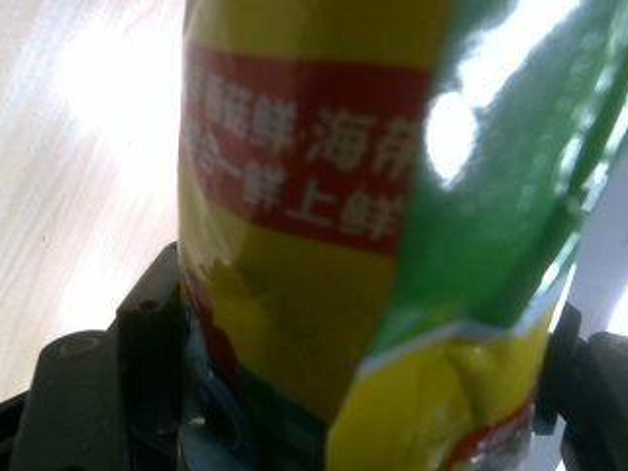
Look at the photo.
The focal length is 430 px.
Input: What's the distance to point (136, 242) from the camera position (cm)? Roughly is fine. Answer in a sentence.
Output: From where the picture was taken, point (136, 242) is about 35 cm away.
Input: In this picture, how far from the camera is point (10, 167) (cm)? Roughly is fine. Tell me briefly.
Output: Point (10, 167) appears at a camera distance of 19 cm.
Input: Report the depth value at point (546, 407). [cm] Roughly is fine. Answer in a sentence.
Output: The estimated depth of point (546, 407) from the camera is 8 cm.
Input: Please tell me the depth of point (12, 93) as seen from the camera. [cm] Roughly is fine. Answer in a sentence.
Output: The distance between the camera and point (12, 93) comes out to 17 cm.
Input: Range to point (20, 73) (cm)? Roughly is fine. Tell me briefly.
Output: Point (20, 73) sits 17 cm from the camera.
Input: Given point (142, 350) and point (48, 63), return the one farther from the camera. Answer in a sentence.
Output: Of point (142, 350) and point (48, 63), the more distant from the viewpoint is point (48, 63).
